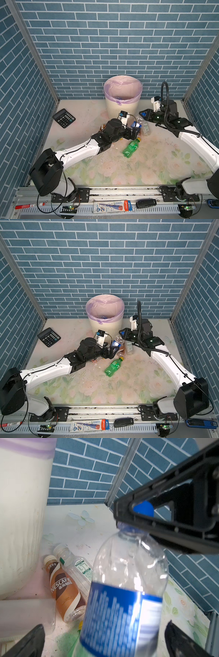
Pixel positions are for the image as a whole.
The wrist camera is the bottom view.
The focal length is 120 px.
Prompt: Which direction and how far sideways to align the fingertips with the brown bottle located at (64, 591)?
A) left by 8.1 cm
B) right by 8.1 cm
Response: A

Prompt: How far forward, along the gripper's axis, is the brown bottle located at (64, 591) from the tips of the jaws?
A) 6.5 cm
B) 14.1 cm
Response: B

